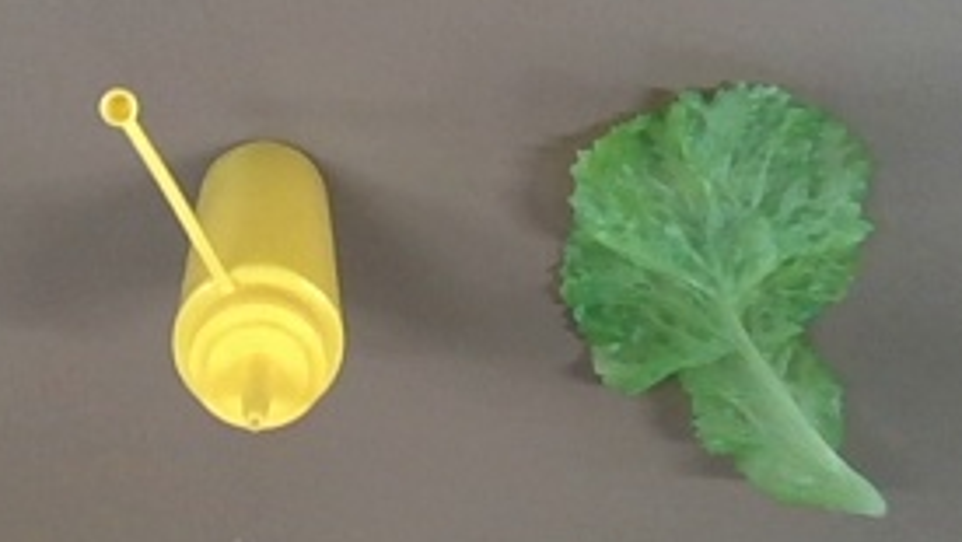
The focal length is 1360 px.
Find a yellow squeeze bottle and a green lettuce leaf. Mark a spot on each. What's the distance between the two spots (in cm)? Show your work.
Yellow squeeze bottle: at (260, 340), depth ≈ 36.3 cm
Green lettuce leaf: at (718, 229), depth ≈ 48.9 cm
Gap across the image ≈ 16.4 cm
Depth gap = 48.9 − 36.3 = 12.6 cm
Straight-line distance = √(gap across the image² + depth gap²) = √(16.4² + 12.6²) = 20.7 cm
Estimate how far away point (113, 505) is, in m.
0.550
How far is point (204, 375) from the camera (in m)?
0.367
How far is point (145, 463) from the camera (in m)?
0.544
